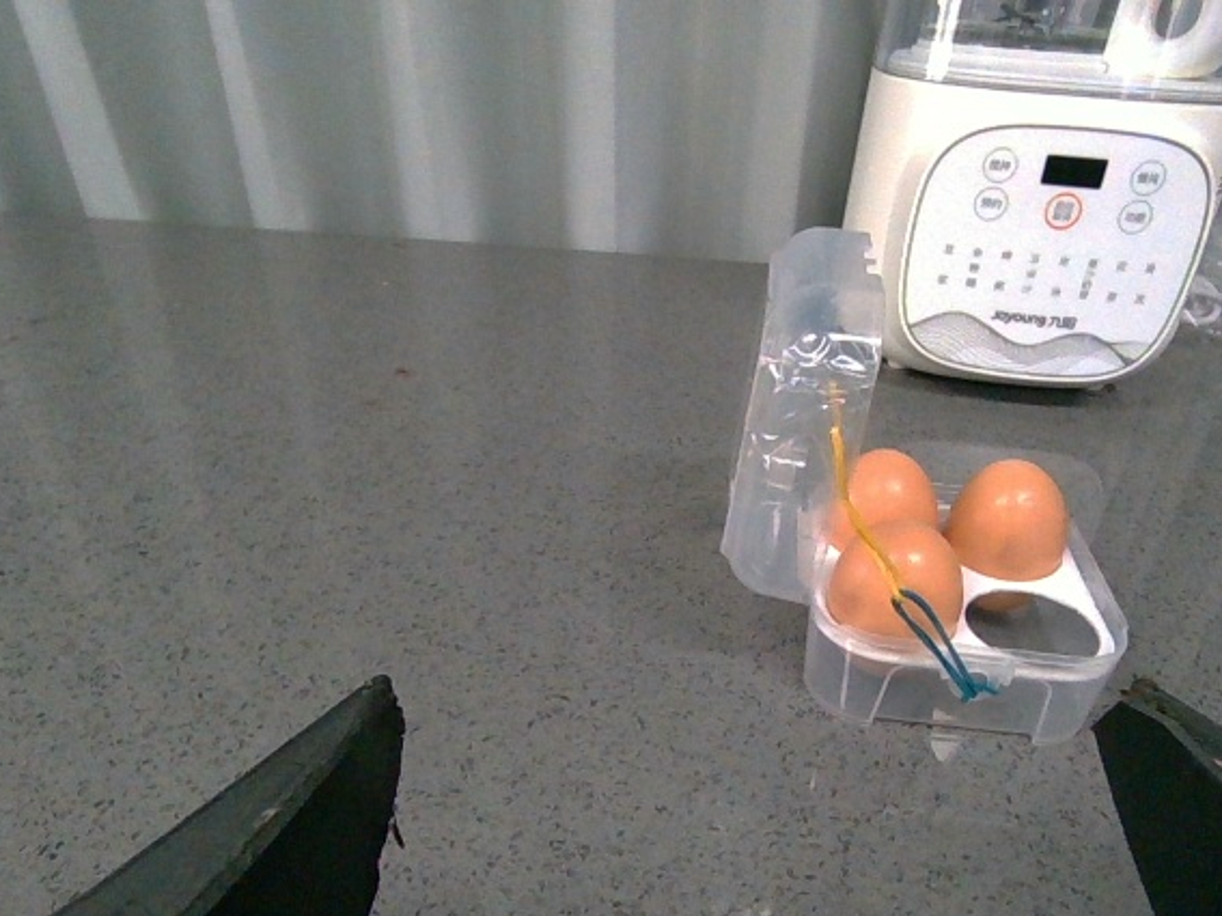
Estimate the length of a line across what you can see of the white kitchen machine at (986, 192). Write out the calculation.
Actual size ≈ 19.8 cm
Endpoints: (850, 192), (1220, 192)
Apparent size = 1220 − 850 = 370 px
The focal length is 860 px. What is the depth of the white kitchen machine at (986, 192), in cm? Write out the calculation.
Distance = focal length × actual size / apparent size = 860 × 19.8 / 370 = 46.0 cm
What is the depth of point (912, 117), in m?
0.469
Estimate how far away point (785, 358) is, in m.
0.240
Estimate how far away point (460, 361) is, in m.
0.543
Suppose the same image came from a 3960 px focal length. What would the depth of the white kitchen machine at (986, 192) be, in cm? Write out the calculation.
Distance = focal length × actual size / apparent size = 3960 × 19.8 / 370 = 211.9 cm
